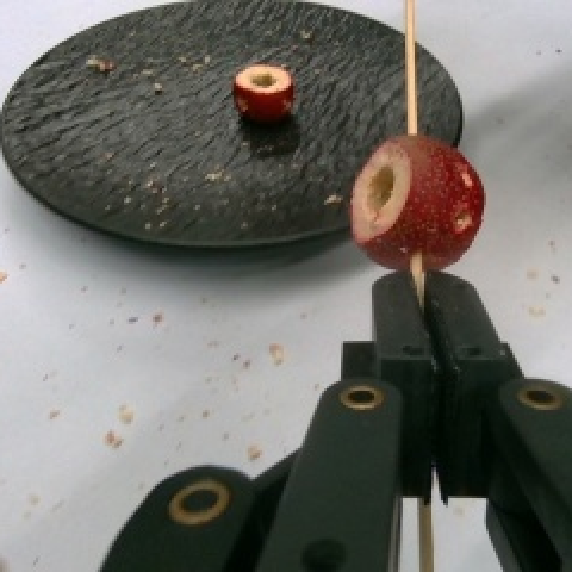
Which lateral direction should the round black plate seen at [132, 146] be displaced in so that it is horizontally centred in the frame, the camera remaining stationary? -> right
For the red cored fruit seen at [418, 189] to end up at the round black plate seen at [132, 146], does it shift right or left? -> left
What is the depth of the round black plate seen at [132, 146] relative to the red cored fruit seen at [418, 189], as seen from the camera: closer or farther? -> farther
In terms of width, is the red cored fruit seen at [418, 189] larger than 1.5 centimeters? -> yep
